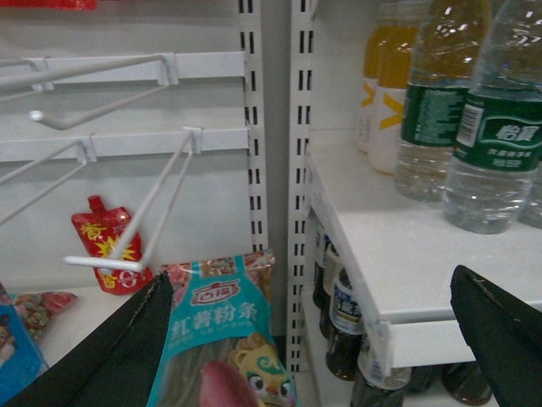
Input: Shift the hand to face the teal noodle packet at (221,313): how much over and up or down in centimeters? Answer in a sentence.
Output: The offset is 8.9 centimeters to the left and 29.6 centimeters down.
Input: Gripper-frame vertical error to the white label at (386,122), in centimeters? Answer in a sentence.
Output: The gripper's vertical error to the white label at (386,122), expressed in its own frame, is 3.8 centimeters down.
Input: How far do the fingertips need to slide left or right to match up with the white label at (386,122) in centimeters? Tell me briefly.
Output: Looks like 11.4 centimeters to the right.
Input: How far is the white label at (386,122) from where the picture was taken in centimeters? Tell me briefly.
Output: Close to 38.4 centimeters.
